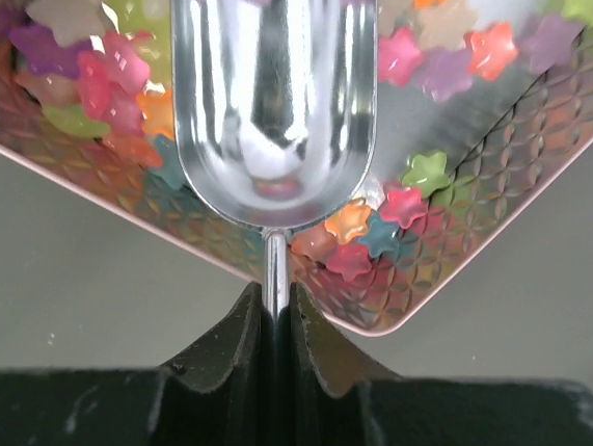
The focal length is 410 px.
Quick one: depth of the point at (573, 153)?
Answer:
about 0.146 m
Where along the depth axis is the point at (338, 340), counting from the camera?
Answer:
about 0.092 m
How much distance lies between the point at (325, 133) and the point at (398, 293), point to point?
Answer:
about 0.100 m
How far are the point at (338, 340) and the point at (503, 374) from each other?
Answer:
about 0.246 m
